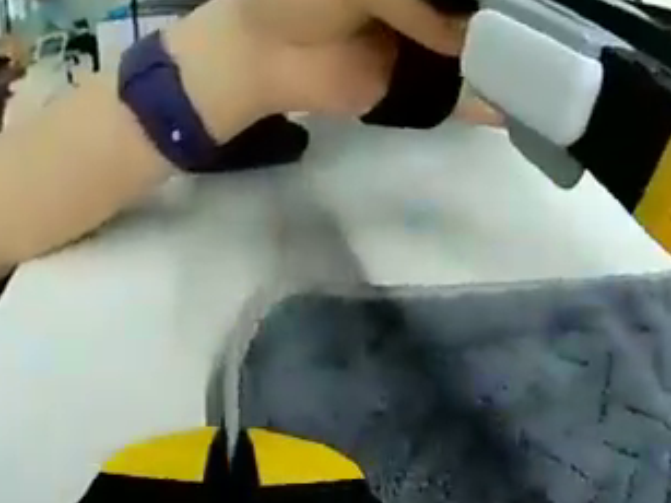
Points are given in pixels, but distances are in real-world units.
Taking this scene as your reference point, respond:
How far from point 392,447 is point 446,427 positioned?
20 millimetres

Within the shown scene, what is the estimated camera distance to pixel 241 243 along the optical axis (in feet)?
0.730

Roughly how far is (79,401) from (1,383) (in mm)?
33

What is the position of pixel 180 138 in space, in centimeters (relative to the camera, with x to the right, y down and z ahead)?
(-6.2, -4.6, 17.7)

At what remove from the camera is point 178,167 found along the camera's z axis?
0.634 ft

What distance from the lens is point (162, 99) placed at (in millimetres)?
166

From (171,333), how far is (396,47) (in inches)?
5.54

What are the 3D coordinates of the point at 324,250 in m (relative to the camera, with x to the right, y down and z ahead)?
(-0.005, 0.000, 0.223)

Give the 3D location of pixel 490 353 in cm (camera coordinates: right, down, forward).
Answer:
(5.9, 3.8, 16.4)

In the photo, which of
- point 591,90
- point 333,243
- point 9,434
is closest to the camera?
point 591,90

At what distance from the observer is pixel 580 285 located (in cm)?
20.0

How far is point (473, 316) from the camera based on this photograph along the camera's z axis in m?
0.178

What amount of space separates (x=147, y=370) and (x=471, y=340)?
117 millimetres

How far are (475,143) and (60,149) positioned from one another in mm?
335

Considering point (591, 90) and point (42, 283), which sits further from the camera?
point (42, 283)

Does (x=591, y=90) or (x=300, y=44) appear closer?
(x=591, y=90)

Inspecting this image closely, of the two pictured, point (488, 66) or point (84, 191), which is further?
point (84, 191)

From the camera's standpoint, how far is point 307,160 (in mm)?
327

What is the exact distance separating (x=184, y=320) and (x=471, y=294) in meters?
0.116

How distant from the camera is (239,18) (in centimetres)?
16.0

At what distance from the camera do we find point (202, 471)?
8.7cm

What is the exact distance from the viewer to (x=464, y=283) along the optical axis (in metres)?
0.204

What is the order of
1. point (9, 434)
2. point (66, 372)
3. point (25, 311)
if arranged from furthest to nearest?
point (25, 311) → point (66, 372) → point (9, 434)
